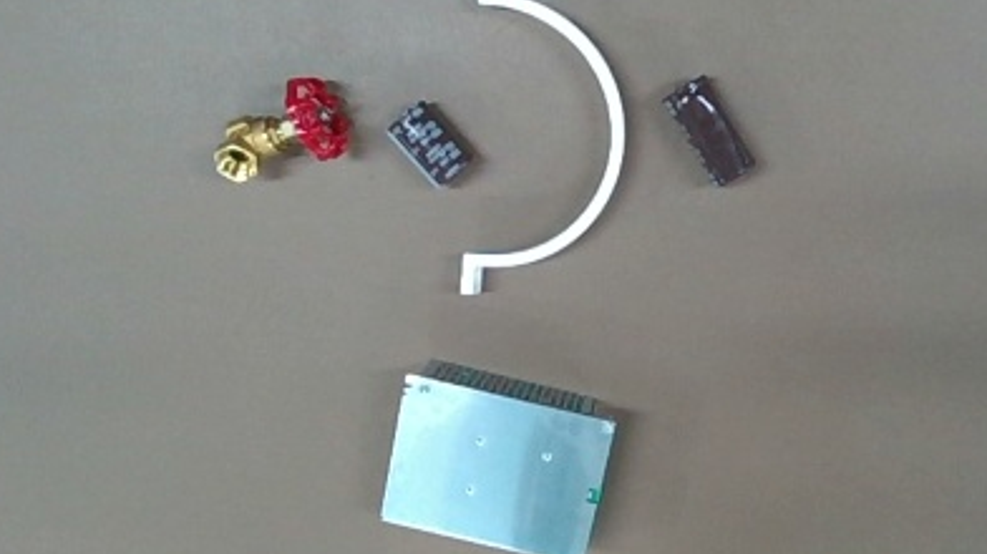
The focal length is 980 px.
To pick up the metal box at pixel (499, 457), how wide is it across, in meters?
0.129 m
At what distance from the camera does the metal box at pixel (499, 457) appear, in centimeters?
59.5 cm
